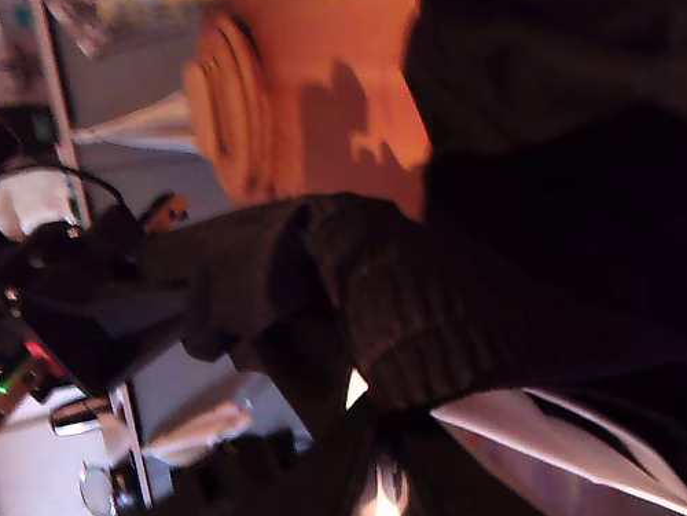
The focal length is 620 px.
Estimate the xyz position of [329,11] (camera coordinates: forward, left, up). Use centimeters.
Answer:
(51.3, 1.1, 19.8)

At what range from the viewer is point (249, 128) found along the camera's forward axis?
680mm

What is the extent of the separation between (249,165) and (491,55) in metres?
0.432

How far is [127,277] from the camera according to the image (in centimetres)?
30.5

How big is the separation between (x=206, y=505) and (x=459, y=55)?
0.378 metres

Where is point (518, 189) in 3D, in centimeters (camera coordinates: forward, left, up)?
(31.3, -8.9, 3.5)

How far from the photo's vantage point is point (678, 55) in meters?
0.226

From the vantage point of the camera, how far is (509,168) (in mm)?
315

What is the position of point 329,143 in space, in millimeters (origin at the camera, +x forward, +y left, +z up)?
(562, 13, 102)

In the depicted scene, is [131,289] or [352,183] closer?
[131,289]

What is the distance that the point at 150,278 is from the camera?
293 millimetres

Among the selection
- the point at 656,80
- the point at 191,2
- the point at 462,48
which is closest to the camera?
the point at 656,80

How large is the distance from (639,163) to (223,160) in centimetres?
56.9

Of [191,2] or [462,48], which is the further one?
[191,2]

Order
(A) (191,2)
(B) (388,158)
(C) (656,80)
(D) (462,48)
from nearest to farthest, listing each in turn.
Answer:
(C) (656,80)
(D) (462,48)
(B) (388,158)
(A) (191,2)

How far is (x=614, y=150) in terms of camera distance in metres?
0.256

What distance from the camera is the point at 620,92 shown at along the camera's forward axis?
0.814ft

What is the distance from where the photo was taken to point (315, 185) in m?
0.614

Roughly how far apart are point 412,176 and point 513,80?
0.148 m

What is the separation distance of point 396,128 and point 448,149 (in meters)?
0.105

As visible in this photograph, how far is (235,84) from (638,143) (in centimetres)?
50.6

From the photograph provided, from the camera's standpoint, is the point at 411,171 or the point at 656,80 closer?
the point at 656,80

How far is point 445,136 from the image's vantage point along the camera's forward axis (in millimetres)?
350
